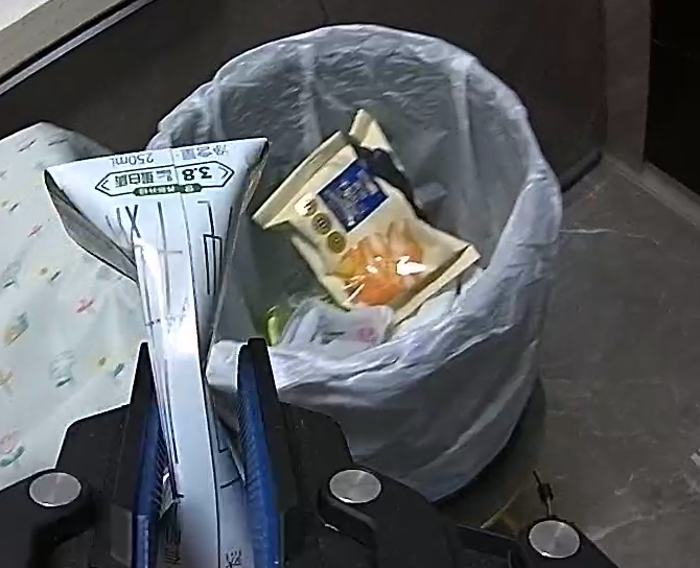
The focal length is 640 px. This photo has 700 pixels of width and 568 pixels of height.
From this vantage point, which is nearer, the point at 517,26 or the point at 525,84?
the point at 517,26

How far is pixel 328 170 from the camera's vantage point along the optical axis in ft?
1.592

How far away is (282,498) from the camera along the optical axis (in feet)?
0.259

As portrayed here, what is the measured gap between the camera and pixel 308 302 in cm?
51.0

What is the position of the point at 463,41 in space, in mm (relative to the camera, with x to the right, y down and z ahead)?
(164, -320, 829)

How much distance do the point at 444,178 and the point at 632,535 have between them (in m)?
0.706

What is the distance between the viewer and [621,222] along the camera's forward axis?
46.60 inches

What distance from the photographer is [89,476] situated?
79 millimetres

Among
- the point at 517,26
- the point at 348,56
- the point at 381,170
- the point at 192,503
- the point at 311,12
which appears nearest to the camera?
the point at 192,503

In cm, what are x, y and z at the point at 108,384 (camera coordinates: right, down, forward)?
(-11.4, 5.1, 29.5)

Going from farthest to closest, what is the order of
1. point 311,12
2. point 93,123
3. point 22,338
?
point 311,12 → point 93,123 → point 22,338

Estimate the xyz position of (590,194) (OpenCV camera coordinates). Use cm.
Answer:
(49.0, -16.3, 123.4)

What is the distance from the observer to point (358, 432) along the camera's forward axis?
31.1 centimetres

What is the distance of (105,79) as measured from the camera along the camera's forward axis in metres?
0.580

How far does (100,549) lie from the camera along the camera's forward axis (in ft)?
0.226

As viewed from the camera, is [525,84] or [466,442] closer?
[466,442]

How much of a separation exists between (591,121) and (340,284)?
0.851 metres

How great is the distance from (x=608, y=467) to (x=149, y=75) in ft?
2.814

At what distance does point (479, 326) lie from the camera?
0.285 m

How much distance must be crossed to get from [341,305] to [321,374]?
219 millimetres

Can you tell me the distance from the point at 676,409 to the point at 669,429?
0.121ft

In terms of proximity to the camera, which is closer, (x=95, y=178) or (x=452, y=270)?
(x=95, y=178)

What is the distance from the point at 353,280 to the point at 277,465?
1.342ft
